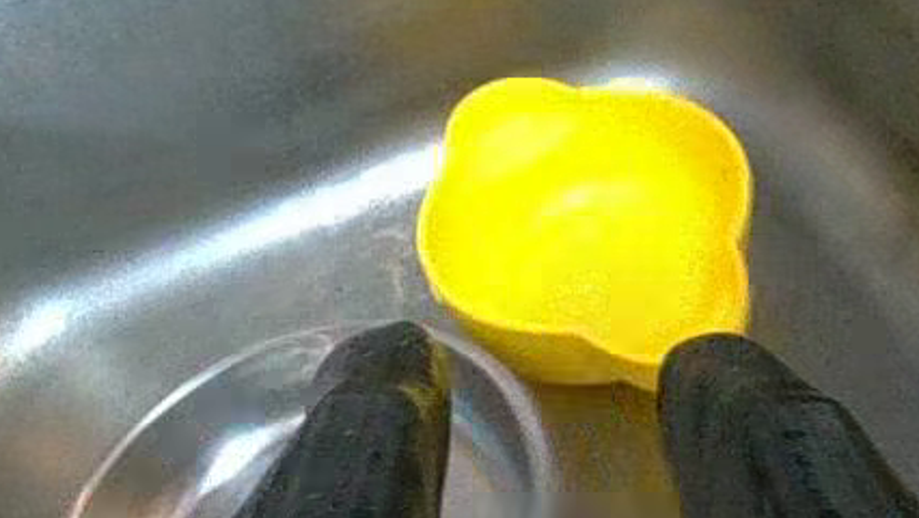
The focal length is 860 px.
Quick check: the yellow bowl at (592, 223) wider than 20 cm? nope
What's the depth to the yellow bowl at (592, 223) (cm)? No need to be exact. 30
